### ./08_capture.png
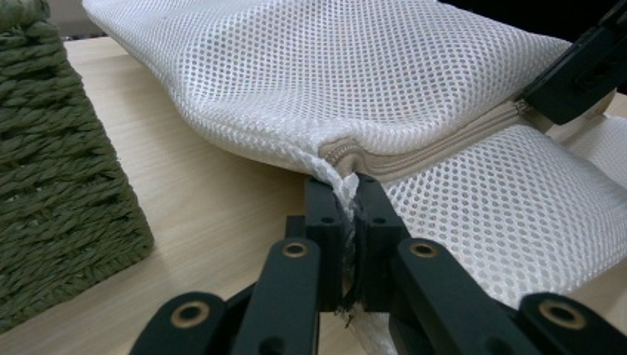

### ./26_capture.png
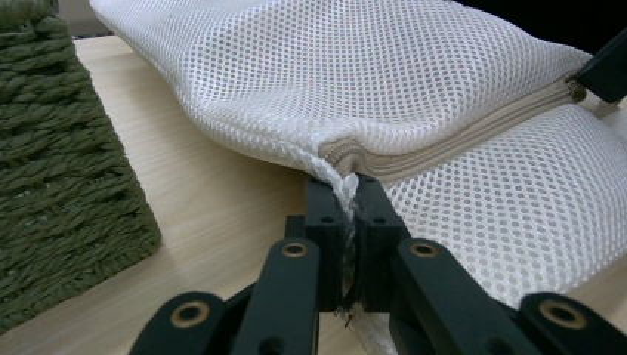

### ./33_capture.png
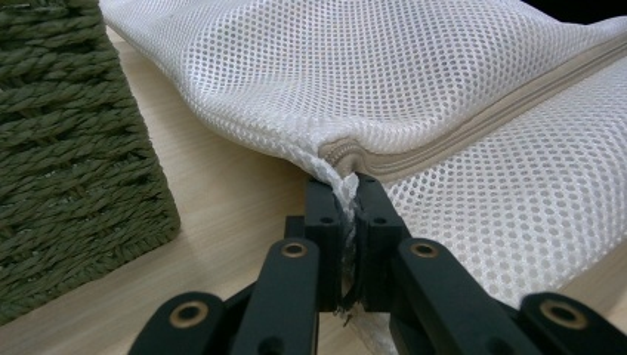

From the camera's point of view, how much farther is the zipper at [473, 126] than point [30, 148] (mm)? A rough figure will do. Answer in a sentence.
It's 59 millimetres deeper.

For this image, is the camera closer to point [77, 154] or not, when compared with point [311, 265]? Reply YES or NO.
NO

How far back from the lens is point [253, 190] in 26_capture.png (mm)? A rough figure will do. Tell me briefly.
Depth: 212 millimetres.

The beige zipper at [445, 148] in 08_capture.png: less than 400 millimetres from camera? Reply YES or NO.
YES

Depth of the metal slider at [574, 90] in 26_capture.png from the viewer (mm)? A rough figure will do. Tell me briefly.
Close to 184 millimetres.

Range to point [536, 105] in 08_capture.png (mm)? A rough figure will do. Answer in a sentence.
The depth is 166 millimetres.

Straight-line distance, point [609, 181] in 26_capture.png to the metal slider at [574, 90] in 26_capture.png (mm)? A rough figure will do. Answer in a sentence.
The distance is about 70 millimetres.

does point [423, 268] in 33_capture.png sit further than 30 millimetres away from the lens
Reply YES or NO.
YES

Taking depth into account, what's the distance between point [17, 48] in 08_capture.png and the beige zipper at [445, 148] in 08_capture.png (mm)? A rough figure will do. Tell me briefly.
Just about 161 millimetres.

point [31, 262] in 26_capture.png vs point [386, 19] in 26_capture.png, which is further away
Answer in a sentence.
The more distant is point [386, 19] in 26_capture.png.

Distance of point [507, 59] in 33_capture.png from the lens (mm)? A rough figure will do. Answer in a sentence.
It's 168 millimetres away.

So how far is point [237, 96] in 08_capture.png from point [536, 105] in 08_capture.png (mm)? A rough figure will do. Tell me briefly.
approx 157 millimetres

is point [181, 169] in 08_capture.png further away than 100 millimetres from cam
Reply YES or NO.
YES

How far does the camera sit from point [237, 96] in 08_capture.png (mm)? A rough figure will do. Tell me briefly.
Estimated at 173 millimetres.

